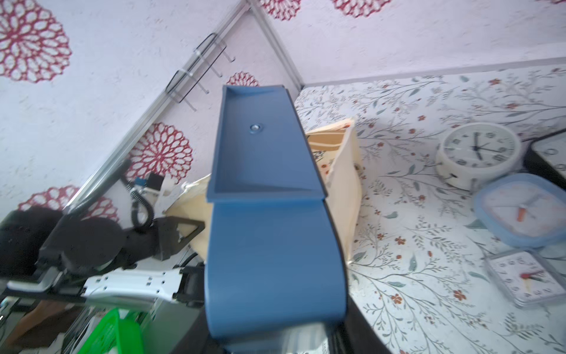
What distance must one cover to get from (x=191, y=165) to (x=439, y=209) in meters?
0.720

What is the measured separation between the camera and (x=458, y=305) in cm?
30.2

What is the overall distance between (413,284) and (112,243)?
18.40 inches

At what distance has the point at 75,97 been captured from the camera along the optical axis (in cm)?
49.6

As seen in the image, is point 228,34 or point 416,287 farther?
point 228,34

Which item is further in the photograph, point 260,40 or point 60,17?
point 260,40

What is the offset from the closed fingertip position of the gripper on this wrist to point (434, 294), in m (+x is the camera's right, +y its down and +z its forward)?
(0.251, 0.132, 0.226)

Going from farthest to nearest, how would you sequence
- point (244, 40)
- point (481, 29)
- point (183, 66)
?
point (244, 40)
point (183, 66)
point (481, 29)

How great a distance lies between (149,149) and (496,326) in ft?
2.758

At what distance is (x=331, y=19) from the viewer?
0.614 m

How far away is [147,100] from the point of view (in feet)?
1.936

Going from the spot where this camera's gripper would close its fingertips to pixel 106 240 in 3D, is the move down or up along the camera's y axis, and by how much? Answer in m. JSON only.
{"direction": "down", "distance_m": 0.029}

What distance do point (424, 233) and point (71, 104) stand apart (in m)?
0.846

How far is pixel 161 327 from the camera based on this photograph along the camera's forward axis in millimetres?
651

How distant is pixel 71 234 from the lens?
9.39 inches

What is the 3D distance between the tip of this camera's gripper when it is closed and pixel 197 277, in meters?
0.440

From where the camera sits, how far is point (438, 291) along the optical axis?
321 mm

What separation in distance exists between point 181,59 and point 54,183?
46.1cm

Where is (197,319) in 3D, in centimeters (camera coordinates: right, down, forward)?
(-2.8, 4.6, 6.7)

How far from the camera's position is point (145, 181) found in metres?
0.360

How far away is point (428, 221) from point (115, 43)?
32.89 inches

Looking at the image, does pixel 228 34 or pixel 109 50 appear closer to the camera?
pixel 109 50

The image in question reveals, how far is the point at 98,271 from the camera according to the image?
0.831ft

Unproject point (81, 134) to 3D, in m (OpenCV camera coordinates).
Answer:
(-0.523, -0.096, 0.518)

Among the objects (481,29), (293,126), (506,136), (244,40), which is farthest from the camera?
(244,40)

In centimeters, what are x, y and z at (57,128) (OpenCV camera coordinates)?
(-55.2, -10.6, 48.9)

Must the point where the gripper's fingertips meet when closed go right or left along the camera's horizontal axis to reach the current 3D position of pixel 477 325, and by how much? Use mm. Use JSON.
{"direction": "right", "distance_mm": 280}
